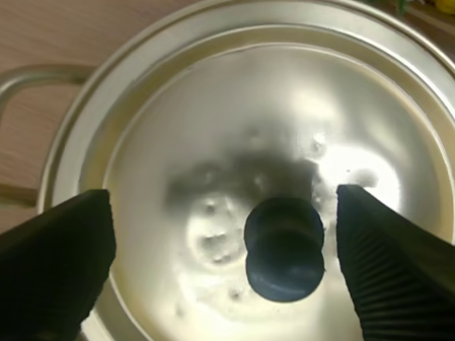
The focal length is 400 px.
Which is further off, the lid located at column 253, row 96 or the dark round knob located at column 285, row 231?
the lid

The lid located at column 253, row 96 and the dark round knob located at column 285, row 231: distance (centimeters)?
4.9 centimeters

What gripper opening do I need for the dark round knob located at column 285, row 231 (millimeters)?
22 millimeters

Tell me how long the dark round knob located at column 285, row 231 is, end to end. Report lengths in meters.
0.033 meters

